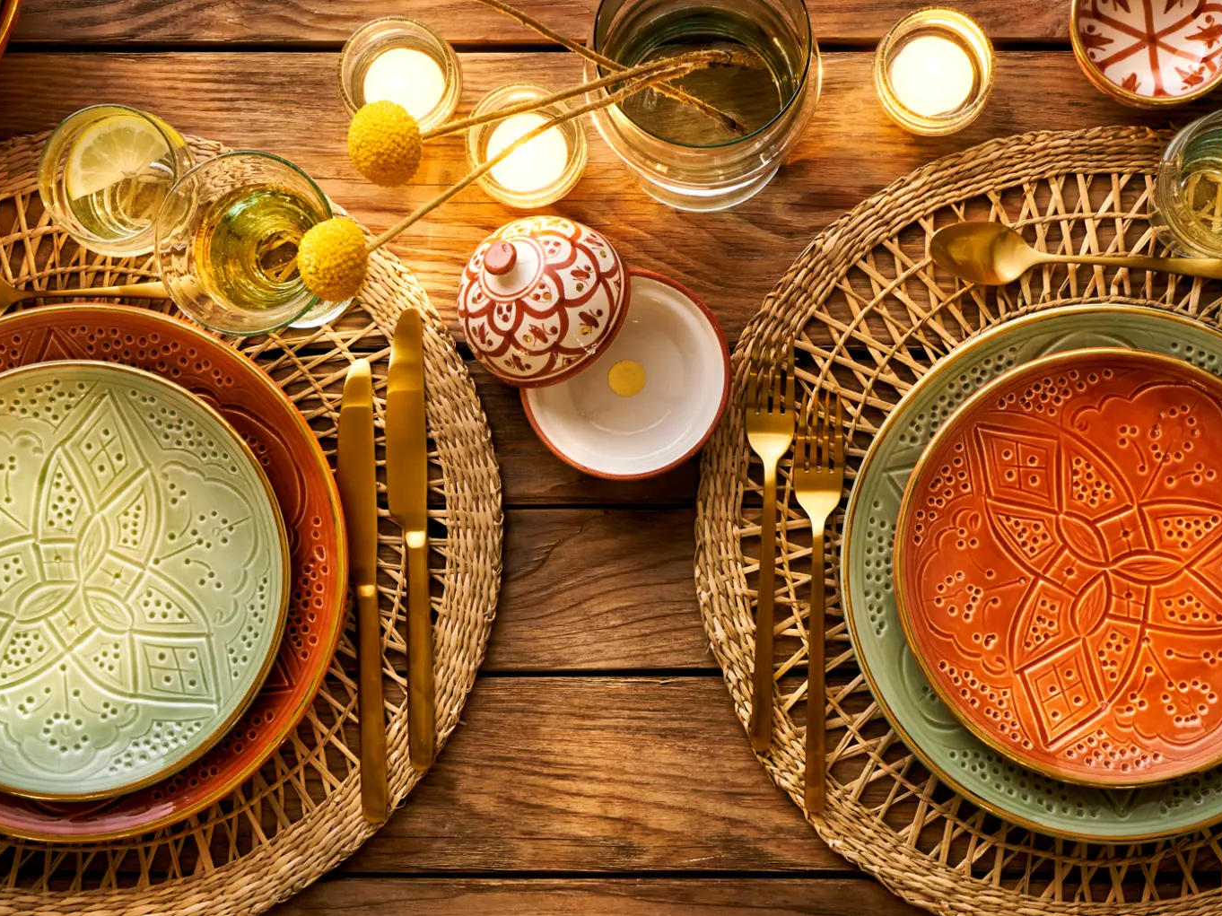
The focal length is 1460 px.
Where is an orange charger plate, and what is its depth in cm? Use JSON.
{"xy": [252, 426], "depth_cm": 72.5}
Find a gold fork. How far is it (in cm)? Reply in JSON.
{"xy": [817, 506], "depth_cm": 72.0}
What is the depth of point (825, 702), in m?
0.724
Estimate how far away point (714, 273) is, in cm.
75.1
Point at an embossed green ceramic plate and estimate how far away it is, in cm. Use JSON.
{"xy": [937, 715], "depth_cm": 71.7}
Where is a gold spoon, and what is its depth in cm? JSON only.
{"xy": [1016, 258], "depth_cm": 72.9}
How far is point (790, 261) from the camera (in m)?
0.751
